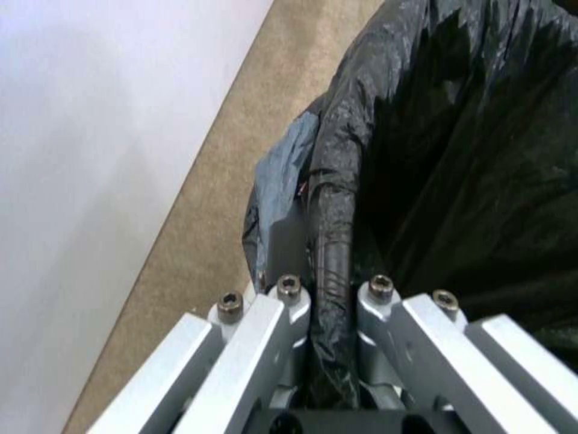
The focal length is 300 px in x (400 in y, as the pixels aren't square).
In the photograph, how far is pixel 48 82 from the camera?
24.6 centimetres

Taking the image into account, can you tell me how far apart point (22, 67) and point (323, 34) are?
2.531 feet

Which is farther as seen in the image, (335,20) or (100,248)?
(335,20)

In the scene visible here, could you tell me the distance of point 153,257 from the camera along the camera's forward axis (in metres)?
0.491

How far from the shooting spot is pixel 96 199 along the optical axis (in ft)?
1.135

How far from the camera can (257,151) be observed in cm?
62.4

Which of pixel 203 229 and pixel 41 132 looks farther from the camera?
pixel 203 229

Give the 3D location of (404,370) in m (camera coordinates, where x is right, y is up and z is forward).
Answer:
(0.034, -0.033, 0.084)

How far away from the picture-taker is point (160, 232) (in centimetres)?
51.1

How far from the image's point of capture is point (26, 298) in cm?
29.1

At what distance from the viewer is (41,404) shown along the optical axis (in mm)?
347

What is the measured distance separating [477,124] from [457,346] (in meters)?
0.135

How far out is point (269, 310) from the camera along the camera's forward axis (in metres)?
0.086

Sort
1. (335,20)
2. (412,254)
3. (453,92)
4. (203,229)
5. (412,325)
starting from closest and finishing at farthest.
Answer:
(412,325)
(453,92)
(412,254)
(203,229)
(335,20)

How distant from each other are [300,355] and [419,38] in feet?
0.387

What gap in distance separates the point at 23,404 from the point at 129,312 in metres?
0.143

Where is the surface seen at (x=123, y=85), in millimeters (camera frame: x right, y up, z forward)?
(-190, 112, 339)

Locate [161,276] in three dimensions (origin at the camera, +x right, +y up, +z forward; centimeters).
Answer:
(-20.5, -7.4, 47.9)

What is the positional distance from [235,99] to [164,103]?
268mm

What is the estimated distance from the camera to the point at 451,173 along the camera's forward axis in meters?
0.183

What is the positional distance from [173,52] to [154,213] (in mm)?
190

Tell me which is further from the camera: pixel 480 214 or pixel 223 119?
pixel 223 119

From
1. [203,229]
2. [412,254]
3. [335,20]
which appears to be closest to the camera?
[412,254]
